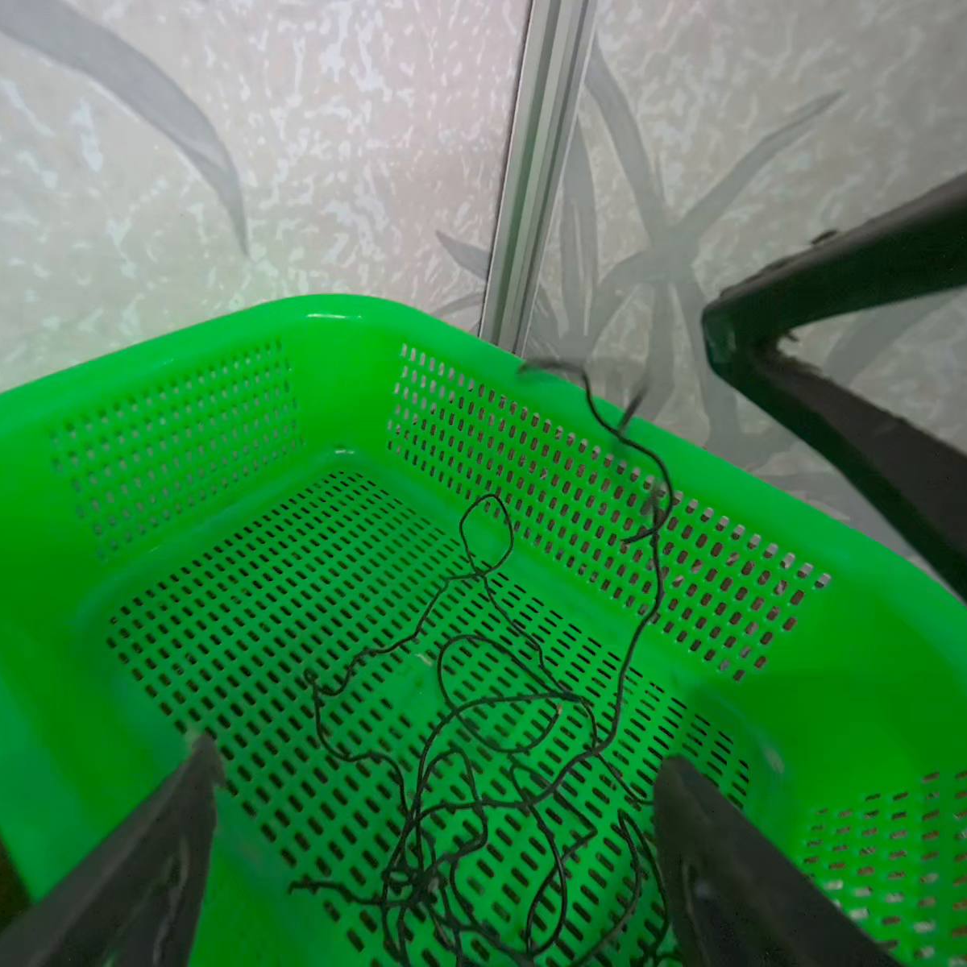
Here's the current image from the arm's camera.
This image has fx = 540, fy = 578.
1. Side of the green basket at (149,538) with respect to the end effector: left or right?
Left for the green basket at (149,538).
2. Along the approach vector, what's the offset from the TCP to the green basket at (149,538), in centimetres? Roughly is fine.
The green basket at (149,538) is 18 cm ahead.
